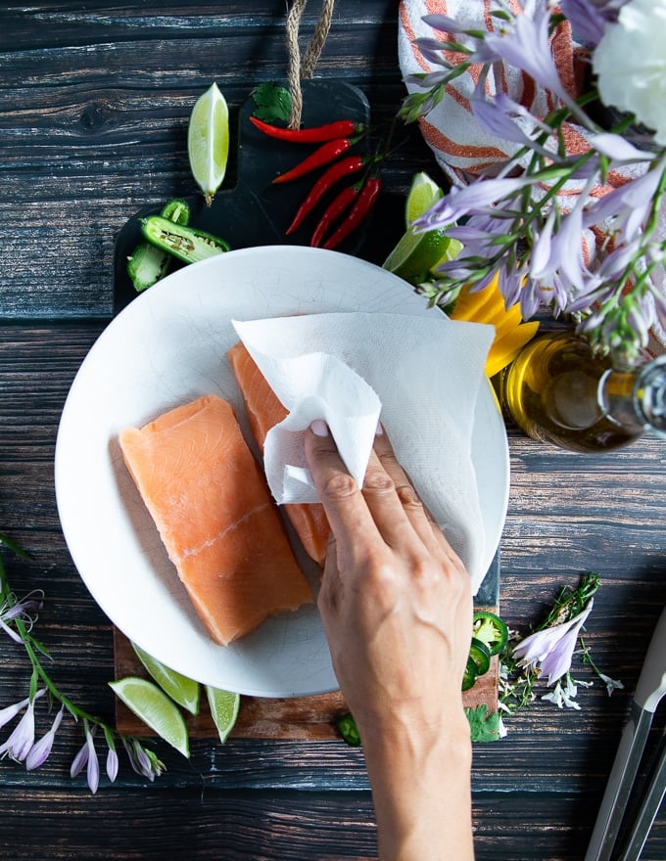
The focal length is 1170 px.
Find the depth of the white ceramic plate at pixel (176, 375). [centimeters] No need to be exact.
~68 centimeters

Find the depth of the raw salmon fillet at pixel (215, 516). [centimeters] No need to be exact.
~67 centimeters

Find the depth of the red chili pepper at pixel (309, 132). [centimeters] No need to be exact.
~70 centimeters

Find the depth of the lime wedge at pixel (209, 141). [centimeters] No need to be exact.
~70 centimeters

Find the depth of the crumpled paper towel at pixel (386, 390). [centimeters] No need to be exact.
~64 centimeters

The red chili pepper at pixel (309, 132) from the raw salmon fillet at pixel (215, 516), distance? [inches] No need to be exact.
~9 inches

